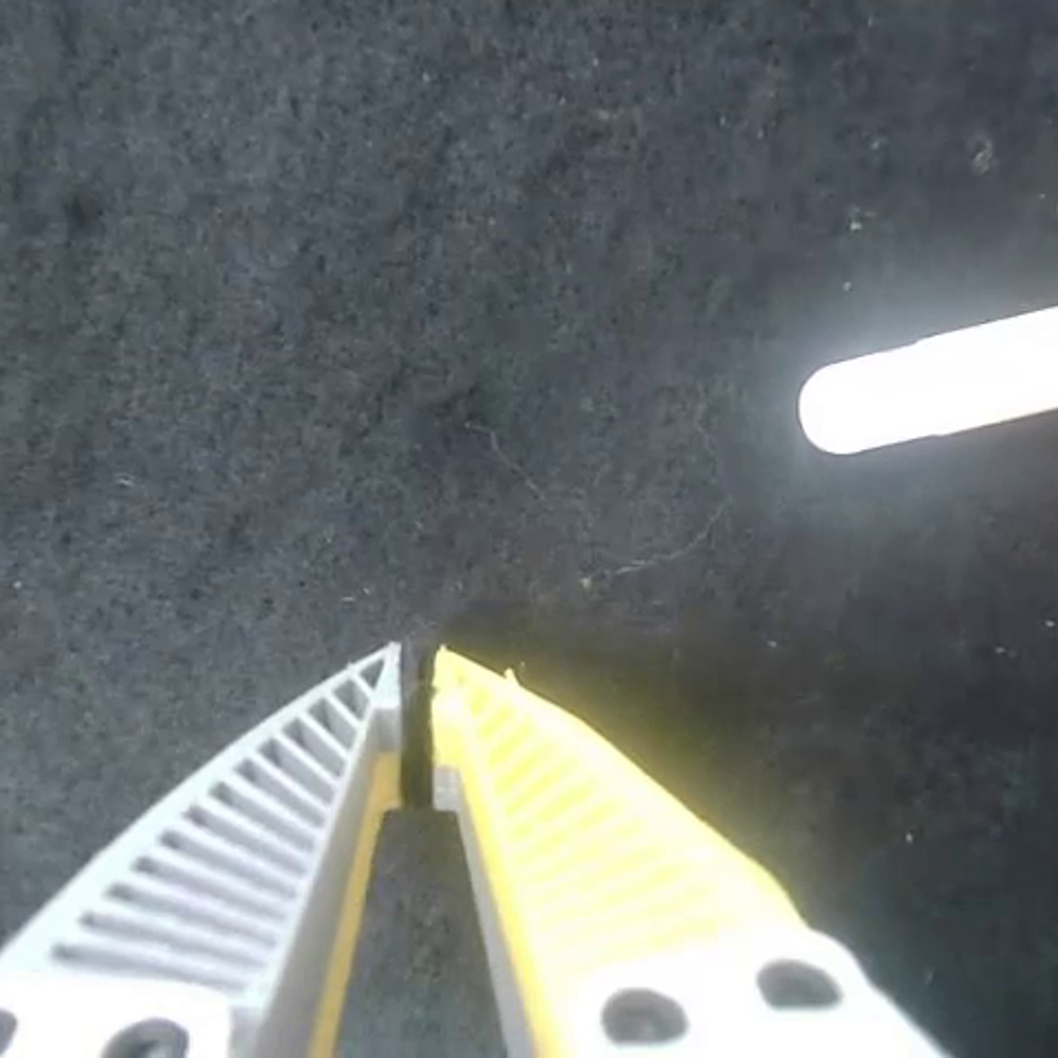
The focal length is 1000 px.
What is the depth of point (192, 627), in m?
0.152
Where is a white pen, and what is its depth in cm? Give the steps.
Pixel: (1028, 364)
Edges: (1016, 315), (1040, 414)
Apparent size = sqrt((1040 - 1016)**2 + (414 - 315)**2) = 102 px
Physical size ~ 1.4 cm
Distance from the camera = focal length * physical size / apparent size = 1000 * 1.4 / 102 = 13.7 cm
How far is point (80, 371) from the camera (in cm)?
15.5
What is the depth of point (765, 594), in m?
0.143
